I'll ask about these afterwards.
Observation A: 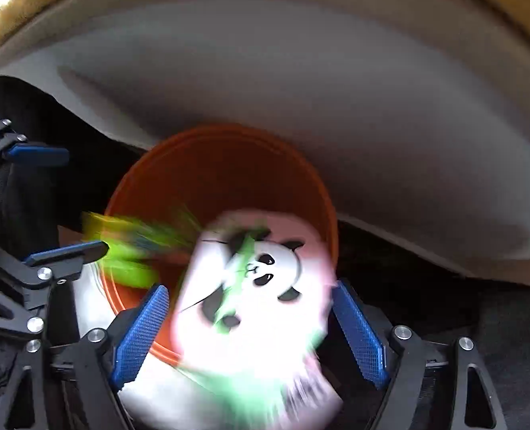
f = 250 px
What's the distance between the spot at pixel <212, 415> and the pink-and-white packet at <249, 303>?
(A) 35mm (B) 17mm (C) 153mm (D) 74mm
(C)

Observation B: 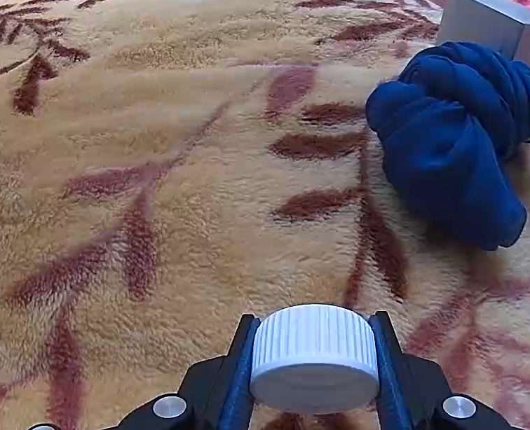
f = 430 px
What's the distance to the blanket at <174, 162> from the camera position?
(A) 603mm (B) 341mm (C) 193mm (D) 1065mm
(C)

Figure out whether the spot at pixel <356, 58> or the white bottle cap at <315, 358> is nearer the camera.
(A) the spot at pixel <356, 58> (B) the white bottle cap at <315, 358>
(B)

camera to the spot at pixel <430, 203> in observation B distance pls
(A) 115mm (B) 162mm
(B)

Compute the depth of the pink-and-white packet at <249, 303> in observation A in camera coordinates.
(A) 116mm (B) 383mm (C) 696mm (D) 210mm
(A)

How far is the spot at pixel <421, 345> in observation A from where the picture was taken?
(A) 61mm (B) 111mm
(A)

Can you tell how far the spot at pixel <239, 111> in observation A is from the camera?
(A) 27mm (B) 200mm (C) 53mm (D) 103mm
(B)

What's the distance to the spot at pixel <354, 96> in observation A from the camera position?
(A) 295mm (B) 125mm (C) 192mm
(B)

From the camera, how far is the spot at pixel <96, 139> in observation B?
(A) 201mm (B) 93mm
(A)

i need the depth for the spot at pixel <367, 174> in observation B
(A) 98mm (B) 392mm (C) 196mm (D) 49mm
(C)

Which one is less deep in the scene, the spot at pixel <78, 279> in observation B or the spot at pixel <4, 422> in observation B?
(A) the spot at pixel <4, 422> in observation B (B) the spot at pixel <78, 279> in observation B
(A)

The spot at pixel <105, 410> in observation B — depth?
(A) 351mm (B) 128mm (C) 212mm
(B)

